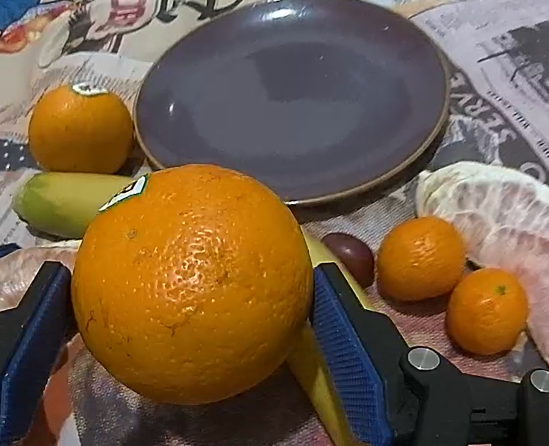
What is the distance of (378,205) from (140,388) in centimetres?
14.6

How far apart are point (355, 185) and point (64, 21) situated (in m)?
0.354

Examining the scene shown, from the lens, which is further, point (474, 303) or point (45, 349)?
point (474, 303)

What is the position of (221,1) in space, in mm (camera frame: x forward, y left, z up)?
(367, 43, 201)

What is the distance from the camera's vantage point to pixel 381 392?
0.076 meters

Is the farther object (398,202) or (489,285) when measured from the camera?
(398,202)

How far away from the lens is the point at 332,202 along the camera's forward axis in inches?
8.45

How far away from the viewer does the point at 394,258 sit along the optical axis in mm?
168

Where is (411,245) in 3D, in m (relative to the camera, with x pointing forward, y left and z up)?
(0.165, -0.053, -0.010)

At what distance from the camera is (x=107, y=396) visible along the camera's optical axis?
16.3 cm

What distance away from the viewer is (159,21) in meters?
0.338

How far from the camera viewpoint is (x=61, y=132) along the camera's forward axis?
21.4 centimetres

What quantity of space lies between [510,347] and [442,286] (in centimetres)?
4.1

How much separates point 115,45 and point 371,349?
0.328 meters

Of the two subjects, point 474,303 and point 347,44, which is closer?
point 474,303

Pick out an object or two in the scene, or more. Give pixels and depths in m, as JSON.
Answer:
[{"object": "dark round fruit", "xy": [350, 250], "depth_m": 0.183}, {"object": "purple plate", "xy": [293, 96], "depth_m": 0.268}]

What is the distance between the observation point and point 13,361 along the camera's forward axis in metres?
0.071

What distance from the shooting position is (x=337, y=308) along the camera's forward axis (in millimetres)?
99
